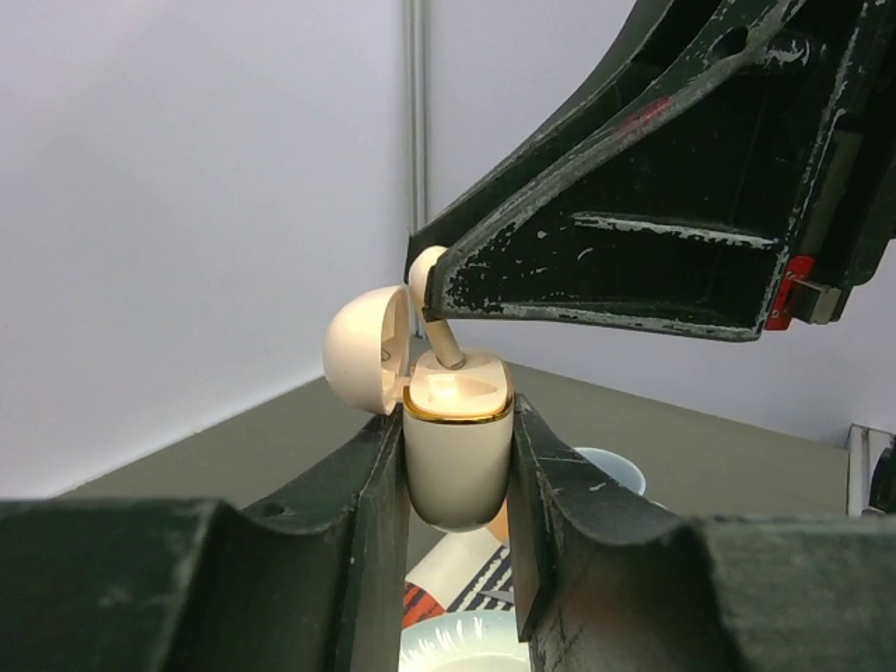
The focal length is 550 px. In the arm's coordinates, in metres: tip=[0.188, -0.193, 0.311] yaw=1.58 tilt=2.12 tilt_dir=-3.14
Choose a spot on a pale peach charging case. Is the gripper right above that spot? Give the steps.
Pale peach charging case: pixel (458, 409)
Spot straight below the gripper: (458, 407)
Gap right in the image ≈ 0.001 m
Gap up in the image ≈ -0.029 m
Image right, in the arm's axes = (cos(yaw), sin(yaw)) = (cos(1.58), sin(1.58)) = (-0.009, 1.000)
Image up, in the arm's axes = (-sin(yaw), cos(yaw)) = (-1.000, -0.009)
Move = gap right × image right + gap up × image up = 0.001 × (-0.009, 1.000) + (-0.029) × (-1.000, -0.009) = (0.029, 0.001) m
Target = tip + move = (0.188, -0.193) + (0.029, 0.001) = (0.217, -0.192) m
Distance to move = √(0.029² + 0.001²) = 0.029 m
Lined up (within 0.02 m)? 0.029 ≥ 0.02, so no
